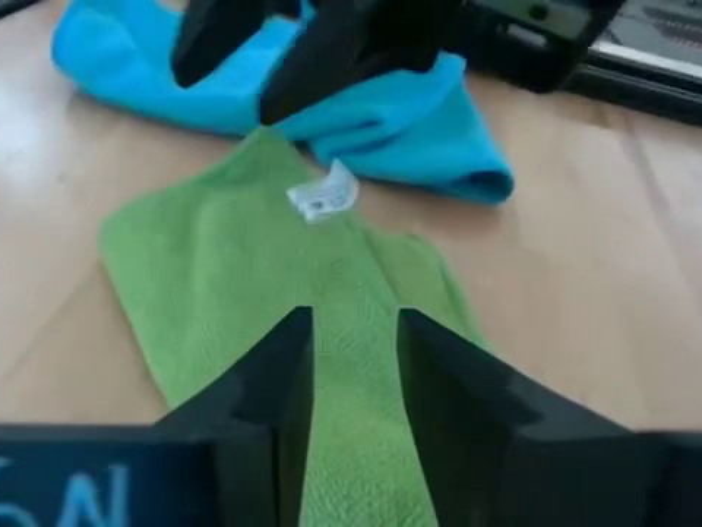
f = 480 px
Checking: how far is pixel (250, 104) from my camera right now? 10.5 inches
Camera distance of pixel (297, 66)? 5.1 inches
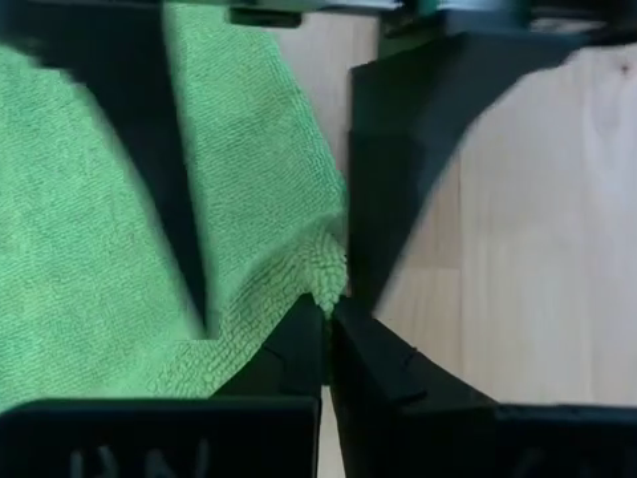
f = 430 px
Checking: how far is pixel (31, 185) from my camera right now? 7.7 inches
Camera distance of pixel (140, 195)? 7.5 inches
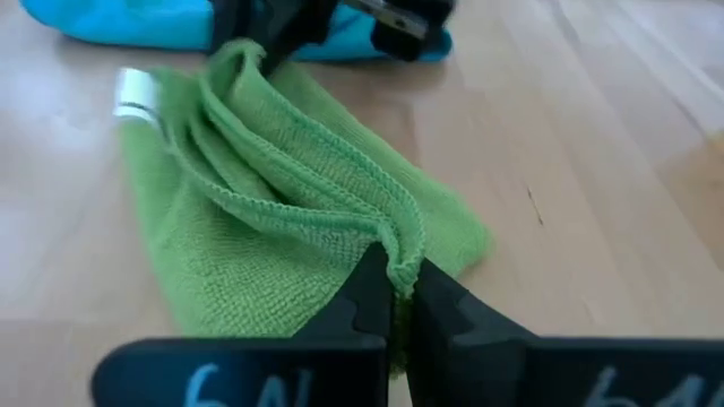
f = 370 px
Checking: how far is pixel (438, 276) from my camera right now? 3.3 inches
Camera distance of pixel (137, 201)? 6.4 inches
